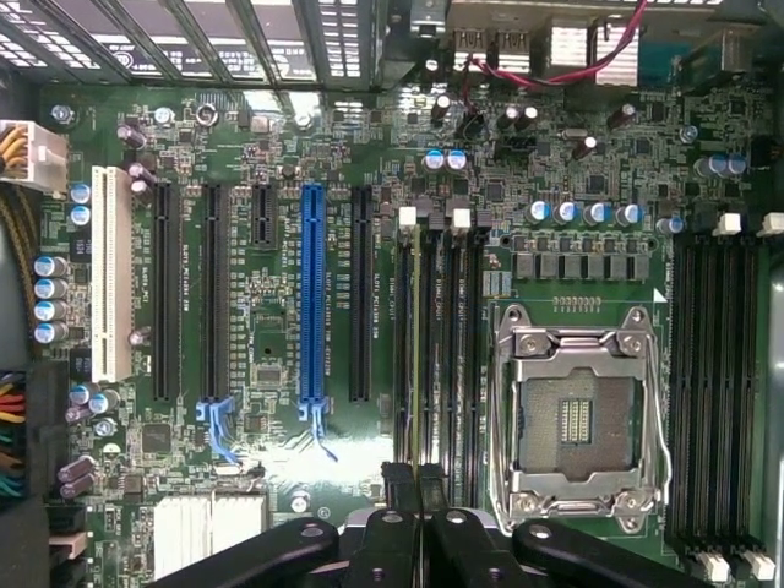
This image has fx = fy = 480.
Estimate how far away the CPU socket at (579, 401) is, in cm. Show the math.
Real size: about 8.2 cm
Opposite edges: (577, 515), (581, 329)
Size in pixels = sqrt((581 - 577)^2 + (515 - 329)^2) = 186 px
Distance = focal length * real size / size in pixels = 480 * 8.2 / 186 = 21.2 cm
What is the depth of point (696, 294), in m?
0.214
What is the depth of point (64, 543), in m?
0.198
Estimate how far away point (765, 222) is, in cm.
20.3
